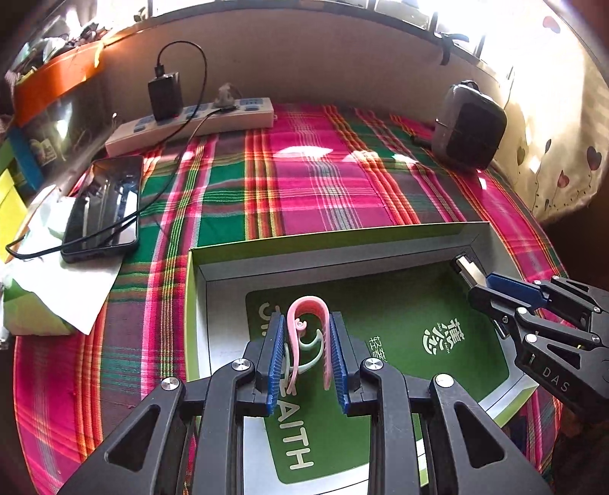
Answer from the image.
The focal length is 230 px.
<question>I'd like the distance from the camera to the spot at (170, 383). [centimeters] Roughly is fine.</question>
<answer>around 6cm</answer>
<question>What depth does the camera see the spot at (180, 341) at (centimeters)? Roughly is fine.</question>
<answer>around 12cm</answer>
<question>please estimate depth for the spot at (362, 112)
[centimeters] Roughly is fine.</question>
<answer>around 37cm</answer>
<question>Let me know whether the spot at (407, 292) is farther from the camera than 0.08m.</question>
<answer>yes</answer>
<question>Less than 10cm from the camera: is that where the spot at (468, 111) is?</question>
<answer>no</answer>
